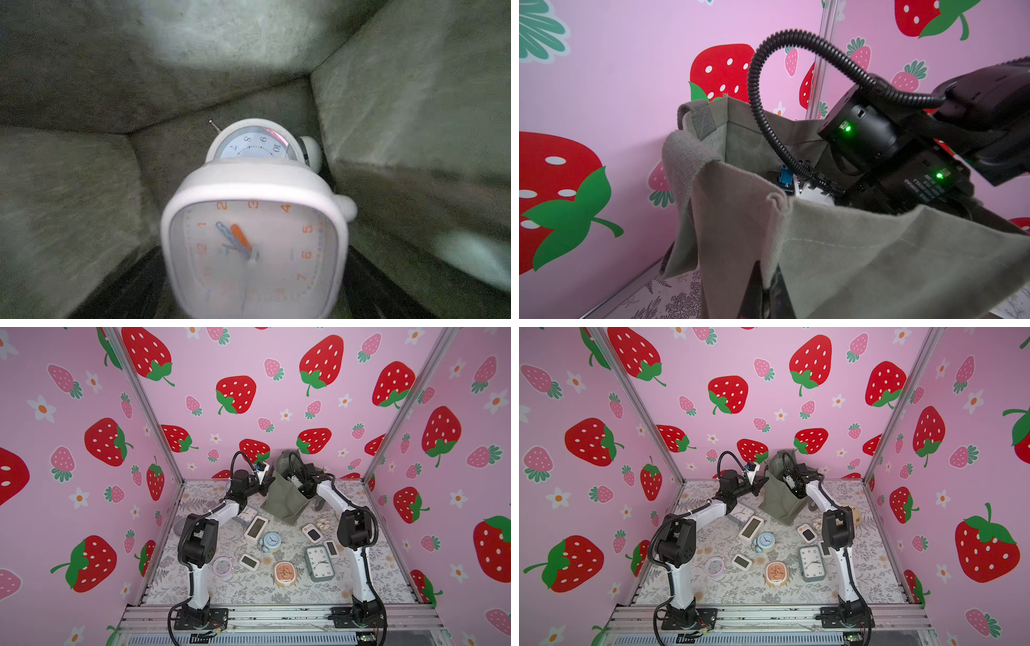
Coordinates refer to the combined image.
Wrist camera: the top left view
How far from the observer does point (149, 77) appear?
0.109m

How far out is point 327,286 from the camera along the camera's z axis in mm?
78

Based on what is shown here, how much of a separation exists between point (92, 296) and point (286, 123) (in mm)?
194

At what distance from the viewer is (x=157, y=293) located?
0.088 meters

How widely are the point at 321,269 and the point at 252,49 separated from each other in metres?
0.117

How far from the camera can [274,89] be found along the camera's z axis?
0.631ft

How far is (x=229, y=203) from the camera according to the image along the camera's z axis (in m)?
0.081

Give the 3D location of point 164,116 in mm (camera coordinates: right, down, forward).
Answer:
(-83, -35, 170)

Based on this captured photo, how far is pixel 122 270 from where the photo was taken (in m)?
0.135

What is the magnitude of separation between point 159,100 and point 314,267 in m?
0.145

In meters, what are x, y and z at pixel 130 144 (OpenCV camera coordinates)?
(-0.130, -0.012, 0.190)

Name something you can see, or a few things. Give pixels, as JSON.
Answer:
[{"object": "white alarm clock", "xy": [256, 276]}]

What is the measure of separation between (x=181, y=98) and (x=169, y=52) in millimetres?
53

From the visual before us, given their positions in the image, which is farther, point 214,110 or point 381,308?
point 214,110

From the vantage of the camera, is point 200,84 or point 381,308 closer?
point 381,308

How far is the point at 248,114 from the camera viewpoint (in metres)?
0.190

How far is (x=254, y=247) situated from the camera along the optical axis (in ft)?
0.279

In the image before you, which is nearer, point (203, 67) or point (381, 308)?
point (381, 308)
